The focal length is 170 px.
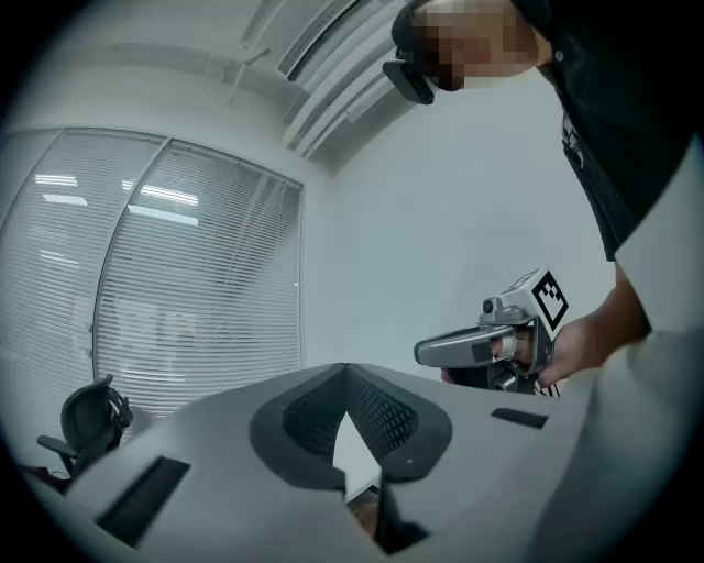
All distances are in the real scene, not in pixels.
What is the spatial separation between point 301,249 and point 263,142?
1077 mm

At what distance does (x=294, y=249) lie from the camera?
1.12 metres

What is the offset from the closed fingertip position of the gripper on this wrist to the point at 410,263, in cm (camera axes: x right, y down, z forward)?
(29.4, -14.3, 69.2)

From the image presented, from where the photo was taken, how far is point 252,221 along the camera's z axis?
947mm

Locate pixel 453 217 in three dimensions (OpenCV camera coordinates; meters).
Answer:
(0.486, -0.303, 0.682)

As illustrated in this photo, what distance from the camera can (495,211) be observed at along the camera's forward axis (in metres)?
0.55

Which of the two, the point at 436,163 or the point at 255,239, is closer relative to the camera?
the point at 436,163

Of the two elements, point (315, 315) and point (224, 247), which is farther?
point (315, 315)

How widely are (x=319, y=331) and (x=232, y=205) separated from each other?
3.265ft

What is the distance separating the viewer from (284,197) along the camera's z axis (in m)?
1.16

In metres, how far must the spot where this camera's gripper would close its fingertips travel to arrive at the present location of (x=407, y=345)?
0.72

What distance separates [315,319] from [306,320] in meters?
0.06

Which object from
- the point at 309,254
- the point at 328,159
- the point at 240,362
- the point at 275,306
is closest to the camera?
the point at 240,362

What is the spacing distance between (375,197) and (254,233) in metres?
0.83

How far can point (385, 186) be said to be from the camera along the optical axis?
1.00 m

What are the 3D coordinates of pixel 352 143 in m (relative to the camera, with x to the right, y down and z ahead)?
(0.019, -1.403, 1.402)

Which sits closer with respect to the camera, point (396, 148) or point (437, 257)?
point (437, 257)

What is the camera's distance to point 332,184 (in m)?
1.51

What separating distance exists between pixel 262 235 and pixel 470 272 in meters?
1.16

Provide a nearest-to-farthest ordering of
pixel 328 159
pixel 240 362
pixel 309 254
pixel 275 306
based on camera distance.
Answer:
1. pixel 240 362
2. pixel 275 306
3. pixel 309 254
4. pixel 328 159

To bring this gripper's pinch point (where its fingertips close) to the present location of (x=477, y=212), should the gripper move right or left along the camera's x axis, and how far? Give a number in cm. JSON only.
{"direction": "right", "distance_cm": 55.8}

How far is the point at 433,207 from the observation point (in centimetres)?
75.6

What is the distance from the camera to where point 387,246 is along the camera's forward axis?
0.92 m

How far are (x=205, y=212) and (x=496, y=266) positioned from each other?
1486 mm

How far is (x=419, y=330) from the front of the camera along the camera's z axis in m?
0.71

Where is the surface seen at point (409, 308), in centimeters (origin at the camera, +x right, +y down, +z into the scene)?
(28.3, 13.1, 76.3)

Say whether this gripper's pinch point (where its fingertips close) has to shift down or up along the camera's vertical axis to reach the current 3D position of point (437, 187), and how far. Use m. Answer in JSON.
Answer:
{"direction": "up", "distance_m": 0.552}
